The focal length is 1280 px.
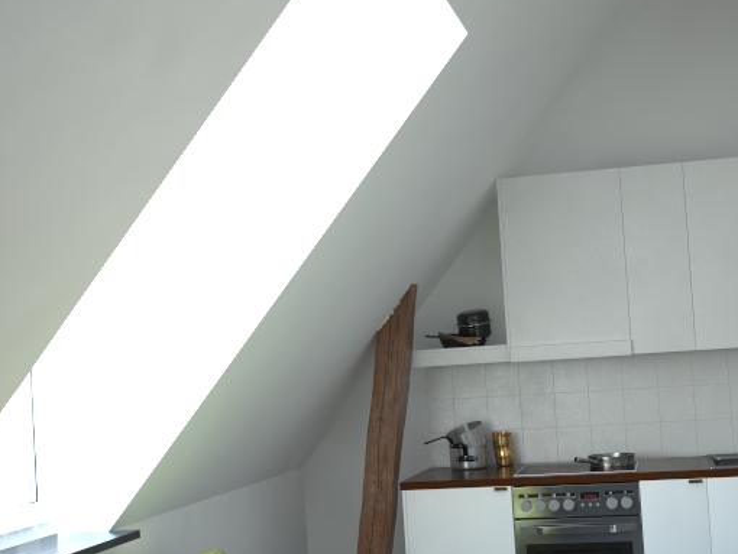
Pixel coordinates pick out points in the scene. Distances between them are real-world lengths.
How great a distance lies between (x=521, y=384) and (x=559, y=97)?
1.50 m

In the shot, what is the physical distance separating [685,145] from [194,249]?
10.1ft

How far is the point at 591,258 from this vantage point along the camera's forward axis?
20.4 feet

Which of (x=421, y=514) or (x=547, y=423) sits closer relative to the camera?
(x=421, y=514)

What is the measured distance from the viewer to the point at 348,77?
4450mm

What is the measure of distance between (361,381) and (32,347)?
384 cm

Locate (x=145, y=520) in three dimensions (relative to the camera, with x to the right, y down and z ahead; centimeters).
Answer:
(-85, 93, 489)

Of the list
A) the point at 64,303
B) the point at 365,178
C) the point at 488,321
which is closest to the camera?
the point at 64,303

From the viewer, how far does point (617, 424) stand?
21.6ft

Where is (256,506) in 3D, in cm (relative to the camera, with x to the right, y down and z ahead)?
(-54, 111, 617)

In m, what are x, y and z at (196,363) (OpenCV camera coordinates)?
(-0.61, 0.31, 4.52)

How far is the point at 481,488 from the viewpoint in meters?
5.99

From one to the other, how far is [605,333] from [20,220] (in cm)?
405

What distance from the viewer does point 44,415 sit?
15.0 ft

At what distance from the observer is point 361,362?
6.45m

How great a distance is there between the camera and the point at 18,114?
92.0 inches

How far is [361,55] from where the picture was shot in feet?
14.6

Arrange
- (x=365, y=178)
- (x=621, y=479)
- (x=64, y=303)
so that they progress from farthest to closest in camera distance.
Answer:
1. (x=621, y=479)
2. (x=365, y=178)
3. (x=64, y=303)

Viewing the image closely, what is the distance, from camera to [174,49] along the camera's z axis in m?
2.68

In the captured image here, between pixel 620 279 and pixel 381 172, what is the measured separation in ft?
6.66

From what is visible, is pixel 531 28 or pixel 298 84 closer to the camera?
pixel 298 84

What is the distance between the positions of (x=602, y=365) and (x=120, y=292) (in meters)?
2.94

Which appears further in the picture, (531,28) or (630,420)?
(630,420)
